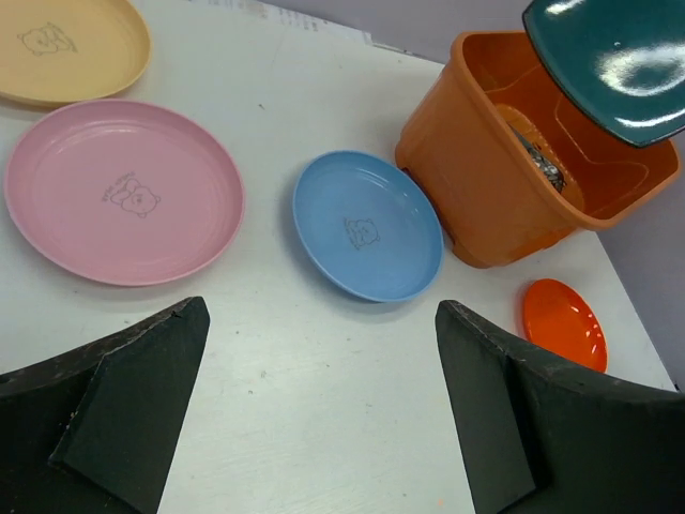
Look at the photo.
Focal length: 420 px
With respect to the gripper tips, the lateral displacement of the blue plate located at (367, 224) is 44 millimetres right.
The left-right offset of the orange plastic bin located at (500, 211) with respect to the end effector is 189 millimetres right.
Measured at the fingertips, my distance to the teal plate located at (612, 54) is 427 millimetres.
Only counting the approach direction, the pink plate located at (122, 190) is forward of the fingertip plane by 224 millimetres.
Relative to the jaws, the side-to-side position of the pink plate located at (122, 190) is 200 millimetres left.
The remaining forward travel before the fingers are even with the blue plate located at (367, 224) is 278 millimetres.
